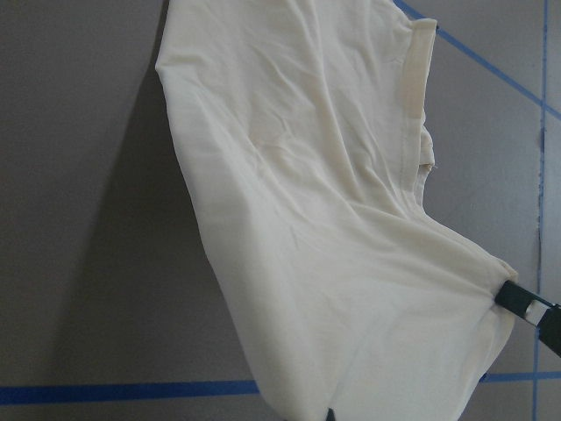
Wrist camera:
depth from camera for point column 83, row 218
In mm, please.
I'd say 257 millimeters.
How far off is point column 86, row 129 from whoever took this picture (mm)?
That's 261 millimeters.
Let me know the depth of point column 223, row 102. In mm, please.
About 303 millimeters from the camera.
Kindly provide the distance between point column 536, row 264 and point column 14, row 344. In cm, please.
Somewhere around 61.8 centimeters.
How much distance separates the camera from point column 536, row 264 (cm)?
It's 57.6 centimeters away.
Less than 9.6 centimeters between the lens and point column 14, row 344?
no
